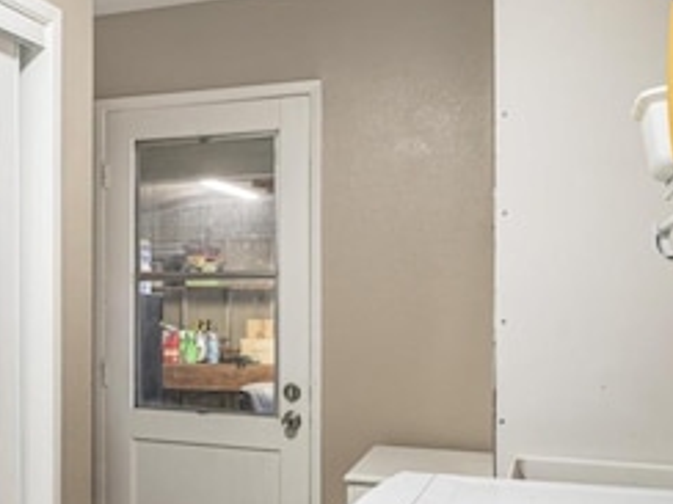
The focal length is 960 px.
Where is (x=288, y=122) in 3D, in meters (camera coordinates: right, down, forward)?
(-0.19, -0.46, 3.50)

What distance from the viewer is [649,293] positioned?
2491 millimetres

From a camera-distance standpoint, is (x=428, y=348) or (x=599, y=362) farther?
(x=428, y=348)

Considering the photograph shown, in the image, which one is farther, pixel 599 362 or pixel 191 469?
pixel 191 469

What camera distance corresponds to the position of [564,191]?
2.54 meters

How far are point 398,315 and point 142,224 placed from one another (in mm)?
1029

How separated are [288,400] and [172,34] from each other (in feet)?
4.74

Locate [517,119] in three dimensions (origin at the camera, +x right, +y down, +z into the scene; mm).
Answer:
(437, -329, 2578)

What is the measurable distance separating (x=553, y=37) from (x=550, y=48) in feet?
0.09

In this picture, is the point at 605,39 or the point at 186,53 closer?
the point at 605,39

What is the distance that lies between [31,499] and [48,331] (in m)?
0.43

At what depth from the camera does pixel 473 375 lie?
331cm

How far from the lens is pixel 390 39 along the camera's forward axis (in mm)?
3421

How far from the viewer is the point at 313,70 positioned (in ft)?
11.4

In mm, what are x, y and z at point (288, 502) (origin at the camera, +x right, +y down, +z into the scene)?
(-179, 911, 3445)

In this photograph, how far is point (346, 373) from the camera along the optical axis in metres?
3.42

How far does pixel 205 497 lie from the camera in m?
3.52

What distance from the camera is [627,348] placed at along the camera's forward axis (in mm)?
2498

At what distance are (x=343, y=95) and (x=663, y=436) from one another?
5.23 feet

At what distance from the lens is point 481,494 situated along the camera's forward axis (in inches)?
79.0

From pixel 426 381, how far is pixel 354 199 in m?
0.68
